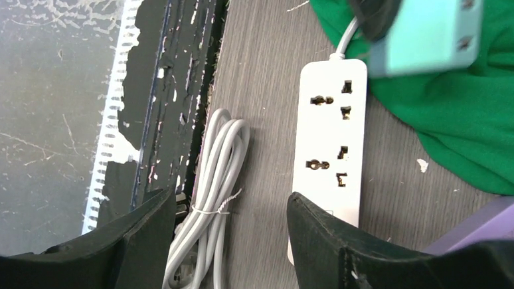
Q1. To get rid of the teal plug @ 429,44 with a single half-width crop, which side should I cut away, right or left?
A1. right

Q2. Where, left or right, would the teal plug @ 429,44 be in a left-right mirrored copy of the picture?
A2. left

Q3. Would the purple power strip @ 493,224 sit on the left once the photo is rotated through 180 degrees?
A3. yes

